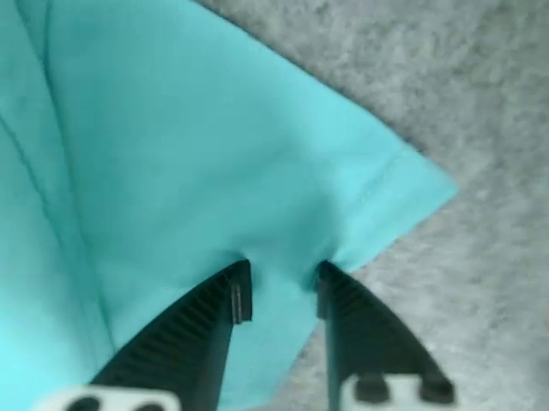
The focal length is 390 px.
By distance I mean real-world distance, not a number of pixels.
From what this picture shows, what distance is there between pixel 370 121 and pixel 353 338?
5.4 cm

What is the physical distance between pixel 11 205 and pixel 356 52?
3.58 inches

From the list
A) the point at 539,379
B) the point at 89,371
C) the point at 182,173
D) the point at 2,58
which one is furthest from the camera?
the point at 539,379

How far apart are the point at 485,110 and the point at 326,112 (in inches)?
1.64

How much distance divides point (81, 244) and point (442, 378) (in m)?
0.098

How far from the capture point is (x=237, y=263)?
0.381 feet

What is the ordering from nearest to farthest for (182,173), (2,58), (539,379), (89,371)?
(2,58) → (182,173) → (89,371) → (539,379)

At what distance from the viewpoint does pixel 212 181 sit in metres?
0.104

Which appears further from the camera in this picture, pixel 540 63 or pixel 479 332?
pixel 479 332

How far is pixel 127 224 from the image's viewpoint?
11.0 cm

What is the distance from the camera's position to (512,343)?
0.147 meters

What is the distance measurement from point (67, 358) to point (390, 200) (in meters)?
0.108

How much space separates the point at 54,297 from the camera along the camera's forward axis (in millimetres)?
109

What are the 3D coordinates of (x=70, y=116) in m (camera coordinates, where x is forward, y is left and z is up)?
(0.094, 0.049, 0.022)

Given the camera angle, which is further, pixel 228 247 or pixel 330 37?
pixel 228 247

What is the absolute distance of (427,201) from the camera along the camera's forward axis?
0.113 metres

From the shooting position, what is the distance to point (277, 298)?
0.415ft

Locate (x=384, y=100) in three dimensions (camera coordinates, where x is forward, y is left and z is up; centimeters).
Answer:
(9.8, -2.8, 2.7)

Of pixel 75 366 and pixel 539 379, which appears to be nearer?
pixel 75 366

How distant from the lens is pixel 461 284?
0.427ft

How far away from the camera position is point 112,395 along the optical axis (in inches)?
2.87

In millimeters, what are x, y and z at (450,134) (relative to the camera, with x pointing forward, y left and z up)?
(104, -47, 19)

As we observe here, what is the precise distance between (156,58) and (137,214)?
0.042 metres
